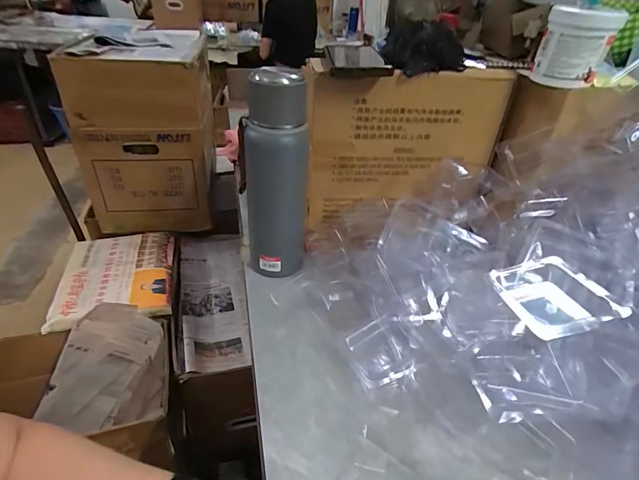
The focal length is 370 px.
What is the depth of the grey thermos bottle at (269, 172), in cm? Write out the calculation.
Opposite edges: (273, 66), (273, 277)
Actual size ≈ 28.3 cm
Size in pixels = 277 - 66 = 211 px
Distance from the camera = focal length * actual size / size in pixels = 370 * 28.3 / 211 = 49.6 cm
